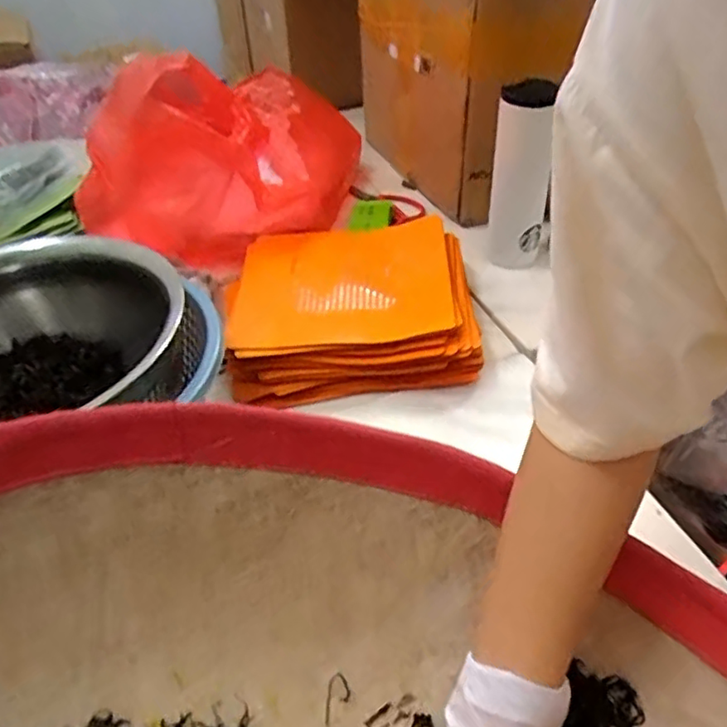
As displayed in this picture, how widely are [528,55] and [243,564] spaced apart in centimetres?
71.8

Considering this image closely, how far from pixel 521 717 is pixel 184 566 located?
0.246 metres

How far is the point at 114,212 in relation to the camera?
0.894m

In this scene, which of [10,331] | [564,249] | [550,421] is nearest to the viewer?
[564,249]

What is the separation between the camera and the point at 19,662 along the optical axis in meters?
0.427

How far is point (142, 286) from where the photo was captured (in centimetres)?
69.2

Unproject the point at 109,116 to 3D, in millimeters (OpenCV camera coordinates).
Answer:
(-342, -333, 886)

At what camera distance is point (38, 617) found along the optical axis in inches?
17.13

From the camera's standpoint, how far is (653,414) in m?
0.318

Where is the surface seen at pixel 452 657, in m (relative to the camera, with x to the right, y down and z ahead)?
(0.063, 0.207, 0.443)

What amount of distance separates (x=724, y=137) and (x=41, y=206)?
944 mm

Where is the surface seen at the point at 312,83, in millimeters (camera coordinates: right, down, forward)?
(-95, -526, 1219)

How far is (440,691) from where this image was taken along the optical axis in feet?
1.422

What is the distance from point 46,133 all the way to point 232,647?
1.129m

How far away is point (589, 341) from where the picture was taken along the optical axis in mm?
310

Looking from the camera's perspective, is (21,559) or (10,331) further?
(10,331)

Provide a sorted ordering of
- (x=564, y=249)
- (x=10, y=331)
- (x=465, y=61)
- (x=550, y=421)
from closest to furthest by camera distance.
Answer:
(x=564, y=249) < (x=550, y=421) < (x=10, y=331) < (x=465, y=61)

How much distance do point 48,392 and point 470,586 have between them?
1.436ft

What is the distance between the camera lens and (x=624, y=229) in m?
0.259

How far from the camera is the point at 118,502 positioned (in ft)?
1.460

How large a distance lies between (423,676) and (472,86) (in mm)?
696

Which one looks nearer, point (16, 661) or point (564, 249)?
point (564, 249)

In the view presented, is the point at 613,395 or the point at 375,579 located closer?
the point at 613,395
